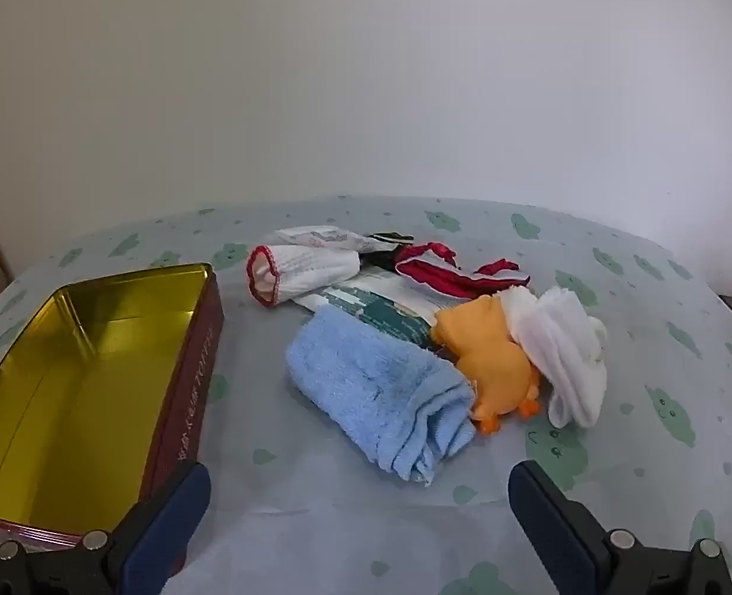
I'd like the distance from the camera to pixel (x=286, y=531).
15.1 cm
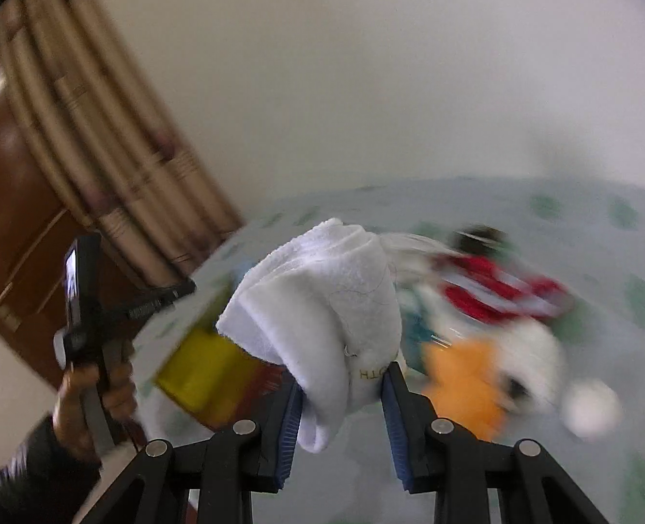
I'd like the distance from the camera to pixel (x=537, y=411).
15.6 cm
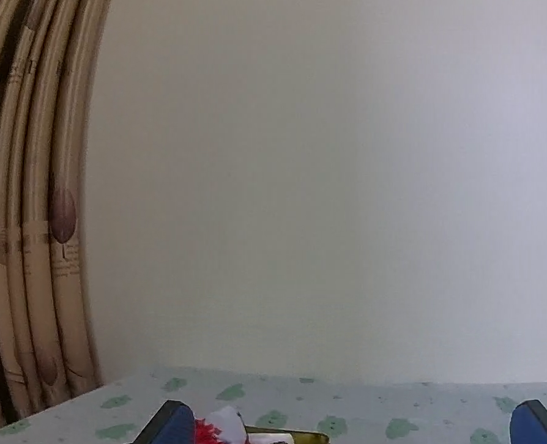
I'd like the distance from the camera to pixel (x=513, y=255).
52.9 cm
